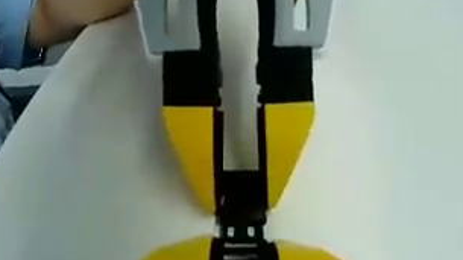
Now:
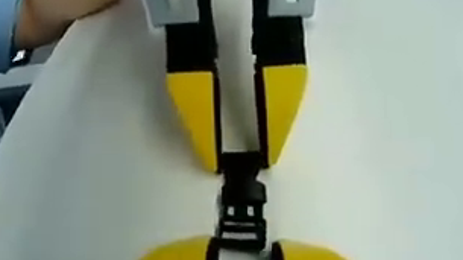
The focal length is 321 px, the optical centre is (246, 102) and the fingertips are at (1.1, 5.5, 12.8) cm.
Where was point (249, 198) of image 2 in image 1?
[250, 219]
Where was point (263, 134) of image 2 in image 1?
[263, 176]
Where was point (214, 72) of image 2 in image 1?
[216, 104]
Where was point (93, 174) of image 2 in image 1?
[90, 185]
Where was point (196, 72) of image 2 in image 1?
[194, 107]
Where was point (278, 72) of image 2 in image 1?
[281, 110]
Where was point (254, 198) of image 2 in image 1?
[254, 219]
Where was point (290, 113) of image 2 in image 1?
[293, 155]
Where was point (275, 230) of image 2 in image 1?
[273, 236]
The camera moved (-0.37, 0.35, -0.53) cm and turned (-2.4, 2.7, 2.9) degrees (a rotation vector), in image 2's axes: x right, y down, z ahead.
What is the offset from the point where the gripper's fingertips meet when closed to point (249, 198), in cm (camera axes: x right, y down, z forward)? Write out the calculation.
In image 1: (250, 219)
Lens distortion: small
Corrected for the turn = (250, 219) rotated by (2.4, -2.7, -2.9) degrees = (240, 204)
Parallax in x = 240 - 249 = -9 px, too small to triangulate
Depth ≈ 13.9 cm
Right of the camera = (x - centre x) · depth / focal length = (249 - 246) · 13.9 / 321 = 0.1 cm
Down from the camera = (y - centre y) · depth / focal length = (198 - 102) · 13.9 / 321 = 4.2 cm
Offset = (right, down, depth) - fingertips = (0.1, 4.2, 13.9) - (1.1, 5.5, 12.8) = (-1.0, -1.3, 1.1) cm
Between the fingers? maybe
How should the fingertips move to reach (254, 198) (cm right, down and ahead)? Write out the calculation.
In image 1: (254, 219)
Lens distortion: too large to triangulate
Depth ≈ 13.9 cm
Right of the camera ≈ 0.3 cm
Down from the camera ≈ 4.3 cm
Offset = (right, down, depth) - fingertips = (0.3, 4.3, 13.9) - (1.1, 5.5, 12.8) = (-0.8, -1.2, 1.1) cm
Between the fingers? maybe
